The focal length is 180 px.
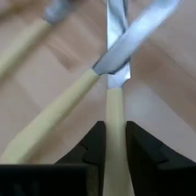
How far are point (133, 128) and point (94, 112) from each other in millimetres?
63

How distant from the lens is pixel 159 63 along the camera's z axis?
16.0cm

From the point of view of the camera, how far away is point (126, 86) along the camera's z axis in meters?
0.16

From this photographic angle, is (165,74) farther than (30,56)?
No

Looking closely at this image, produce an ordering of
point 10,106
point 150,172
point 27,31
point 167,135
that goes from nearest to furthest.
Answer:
point 150,172 → point 167,135 → point 10,106 → point 27,31

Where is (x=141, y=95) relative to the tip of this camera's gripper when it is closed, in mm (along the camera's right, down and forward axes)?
(25, -21, 43)

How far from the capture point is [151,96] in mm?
151

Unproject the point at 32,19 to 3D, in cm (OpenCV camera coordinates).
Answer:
(-7.0, -8.5, 19.2)

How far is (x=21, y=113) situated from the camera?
158 mm

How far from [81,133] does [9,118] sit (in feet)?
0.22

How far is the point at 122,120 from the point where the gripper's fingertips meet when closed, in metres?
0.006

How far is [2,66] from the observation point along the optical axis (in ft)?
0.58

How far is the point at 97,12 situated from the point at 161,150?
16.4cm

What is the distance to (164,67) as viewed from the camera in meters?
0.16

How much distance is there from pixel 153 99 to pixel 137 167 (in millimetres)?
83

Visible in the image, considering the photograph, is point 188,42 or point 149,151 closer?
point 149,151

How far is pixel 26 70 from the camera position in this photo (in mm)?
172

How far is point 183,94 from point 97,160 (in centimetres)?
11.6

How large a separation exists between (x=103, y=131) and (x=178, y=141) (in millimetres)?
79

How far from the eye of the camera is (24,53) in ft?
0.59

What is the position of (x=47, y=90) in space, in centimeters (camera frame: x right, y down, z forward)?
(-4.6, -0.7, 16.3)

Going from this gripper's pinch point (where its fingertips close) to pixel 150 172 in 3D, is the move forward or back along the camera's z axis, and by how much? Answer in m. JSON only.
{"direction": "back", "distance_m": 0.045}

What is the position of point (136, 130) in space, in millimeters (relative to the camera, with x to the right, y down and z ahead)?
(20, 16, 90)

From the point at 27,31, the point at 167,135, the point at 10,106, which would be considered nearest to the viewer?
the point at 167,135

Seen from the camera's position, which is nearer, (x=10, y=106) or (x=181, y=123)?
(x=181, y=123)

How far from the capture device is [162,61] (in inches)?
6.31

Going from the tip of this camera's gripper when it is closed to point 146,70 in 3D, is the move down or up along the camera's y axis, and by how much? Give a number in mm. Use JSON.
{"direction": "up", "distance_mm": 44}
